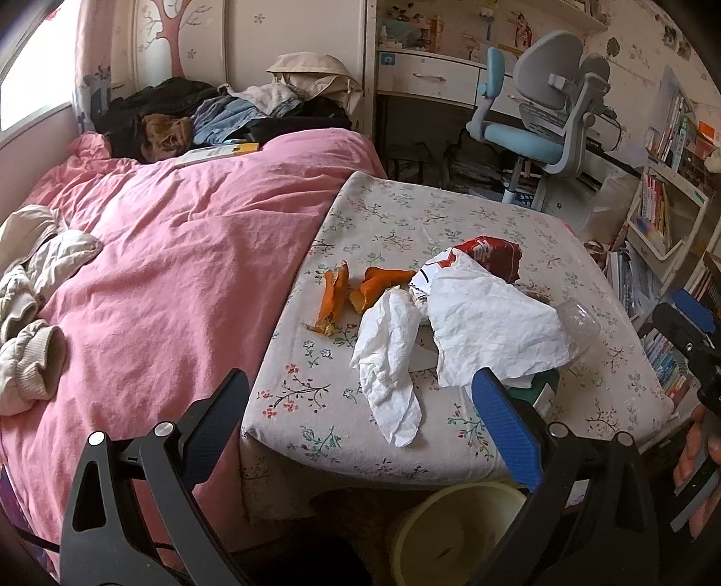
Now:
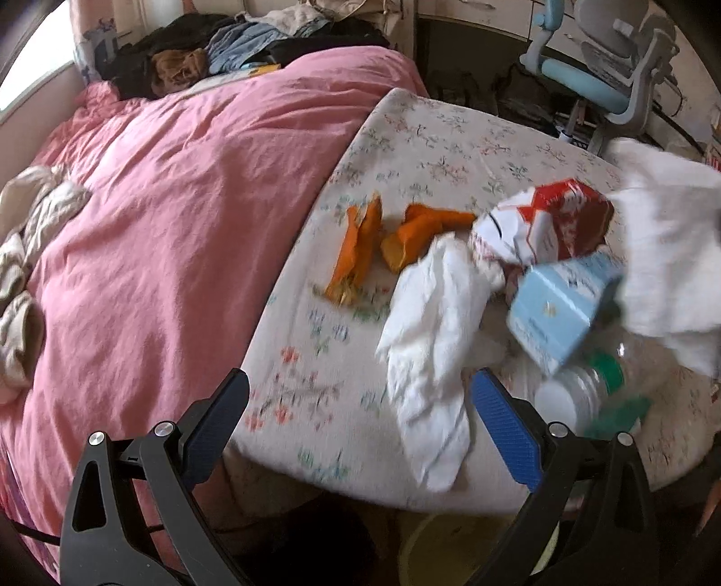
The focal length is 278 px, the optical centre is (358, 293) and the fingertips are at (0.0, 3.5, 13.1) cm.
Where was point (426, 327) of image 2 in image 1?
[381, 341]
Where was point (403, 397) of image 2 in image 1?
[371, 388]
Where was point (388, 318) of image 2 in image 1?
[357, 340]
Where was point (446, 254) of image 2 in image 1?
[391, 296]
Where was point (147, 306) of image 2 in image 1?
[179, 337]
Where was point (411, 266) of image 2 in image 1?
[370, 308]
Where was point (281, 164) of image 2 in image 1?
[273, 240]
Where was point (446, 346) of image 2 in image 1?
[395, 352]
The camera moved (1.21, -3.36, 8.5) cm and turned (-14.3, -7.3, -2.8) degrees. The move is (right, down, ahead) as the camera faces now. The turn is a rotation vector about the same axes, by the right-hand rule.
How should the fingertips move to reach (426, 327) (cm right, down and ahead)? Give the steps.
Match in image 1: (381, 341)
Lens distortion: small
Corrected for the turn = (381, 341) rotated by (14.3, 7.3, 2.8) degrees = (416, 273)
Shift in y = 273 − 327 = -54 px
Pixels from centre = 273 − 293 = -20 px
Depth = (focal length × move down − pixels from centre × move ahead) / shift = (278 × (-3.36) − (-20) × 8.5) / (-54) = (-934.08 − (-170)) / (-54) = -764.08 / (-54) = 14.1 cm
Right of the camera = (x − centre x) × depth / focal length = (426 − 358) × 14.1 / 278 = 3.4 cm
Down from the camera = (y − centre y) × depth / focal length = (327 − 293) × 14.1 / 278 = 1.7 cm
Offset = (right, down, depth) − fingertips = (3.4, 1.7, 14.1) − (0.0, 3.5, 13.1) = (3.4, -1.8, 1.0) cm
Between the fingers? maybe
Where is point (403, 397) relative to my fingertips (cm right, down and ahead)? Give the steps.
Match in image 1: (371, 388)
Lens distortion: small
Corrected for the turn = (371, 388) rotated by (14.3, 7.3, 2.8) degrees = (403, 317)
Shift in y = 317 − 397 = -80 px
Pixels from centre = 317 − 293 = 24 px
Depth = (focal length × move down − pixels from centre × move ahead) / shift = (278 × (-3.36) − 24 × 8.5) / (-80) = (-934.08 − 204) / (-80) = -1138.08 / (-80) = 14.2 cm
Right of the camera ≈ 2.4 cm
Down from the camera ≈ 5.6 cm
Offset = (right, down, depth) − fingertips = (2.4, 5.6, 14.2) − (0.0, 3.5, 13.1) = (2.4, 2.1, 1.1) cm
Between the fingers? no
